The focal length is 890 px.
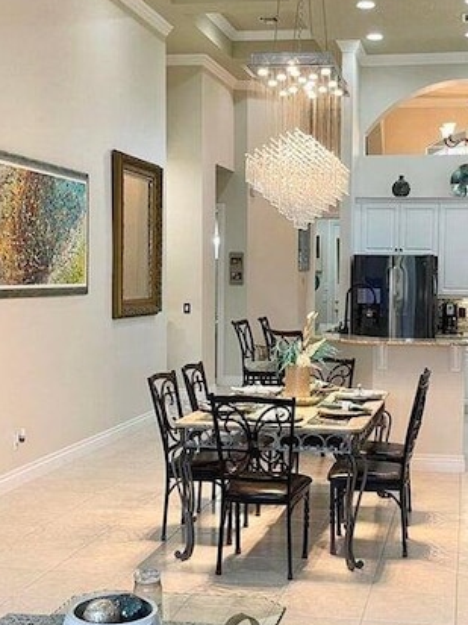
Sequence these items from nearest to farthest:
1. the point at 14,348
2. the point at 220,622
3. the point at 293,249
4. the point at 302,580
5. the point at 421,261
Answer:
the point at 220,622
the point at 302,580
the point at 14,348
the point at 421,261
the point at 293,249

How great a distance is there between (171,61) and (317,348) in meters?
6.26

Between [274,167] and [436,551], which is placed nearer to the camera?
[436,551]

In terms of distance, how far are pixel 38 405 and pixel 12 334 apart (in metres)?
0.69

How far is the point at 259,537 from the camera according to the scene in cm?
528

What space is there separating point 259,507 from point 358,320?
4.19 meters

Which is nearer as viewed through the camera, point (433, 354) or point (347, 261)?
point (433, 354)

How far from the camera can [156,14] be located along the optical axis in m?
8.90

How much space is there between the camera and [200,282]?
35.9 feet

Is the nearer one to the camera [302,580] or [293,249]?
[302,580]

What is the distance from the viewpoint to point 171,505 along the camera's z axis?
5976 millimetres

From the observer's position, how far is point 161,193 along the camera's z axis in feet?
30.4

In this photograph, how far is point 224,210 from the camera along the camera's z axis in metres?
12.3

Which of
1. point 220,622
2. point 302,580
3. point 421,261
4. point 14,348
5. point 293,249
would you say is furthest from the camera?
point 293,249

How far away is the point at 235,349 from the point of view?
476 inches

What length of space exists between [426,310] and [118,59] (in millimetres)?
3942

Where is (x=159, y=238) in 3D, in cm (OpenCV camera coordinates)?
(-74, -74, 927)

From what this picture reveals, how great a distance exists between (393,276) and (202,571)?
541cm

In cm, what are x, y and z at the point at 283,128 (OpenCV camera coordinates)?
(65, -236, 1161)

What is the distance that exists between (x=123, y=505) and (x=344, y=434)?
198cm

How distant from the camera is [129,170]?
8.43 metres

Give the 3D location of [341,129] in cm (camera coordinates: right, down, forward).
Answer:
(121, -203, 1004)

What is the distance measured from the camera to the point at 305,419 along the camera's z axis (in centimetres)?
494
